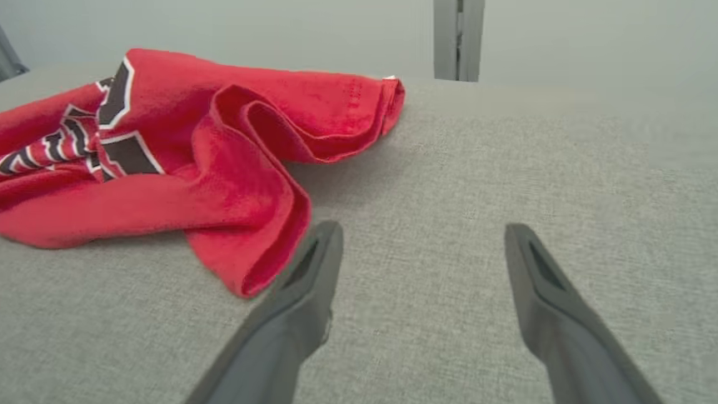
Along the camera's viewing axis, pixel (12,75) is 97.4cm out.
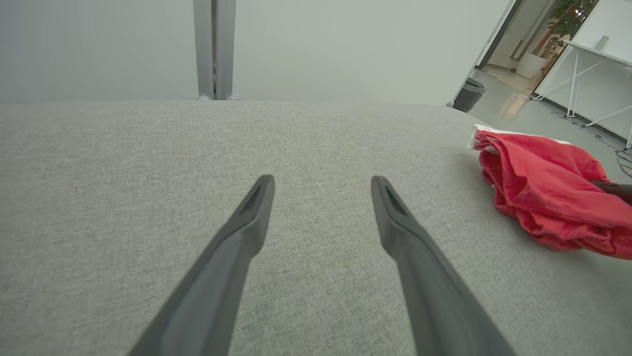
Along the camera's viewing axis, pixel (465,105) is 116.4cm out.
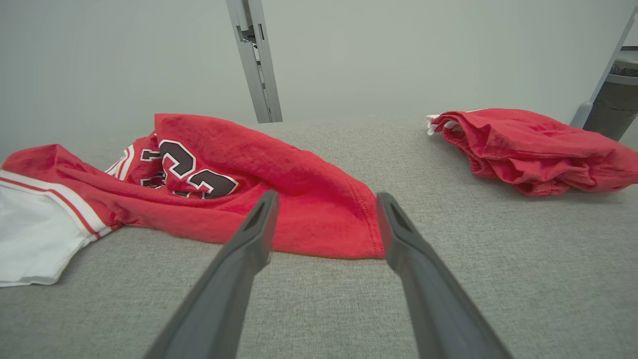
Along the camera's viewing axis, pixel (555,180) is 21.9cm out.
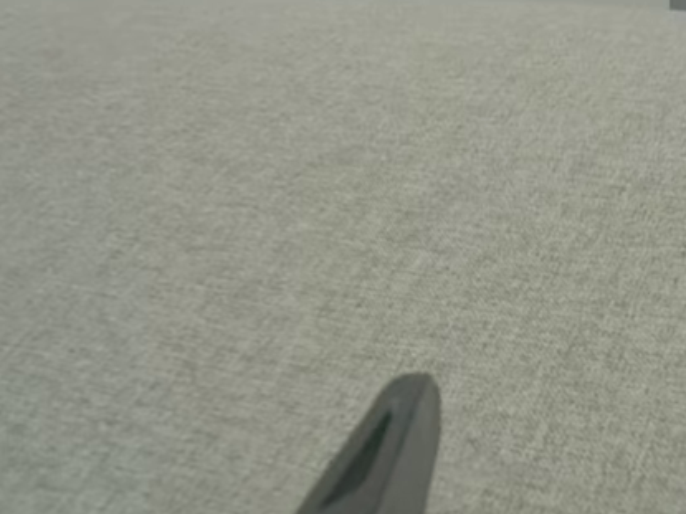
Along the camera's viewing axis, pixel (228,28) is 33.8cm out.
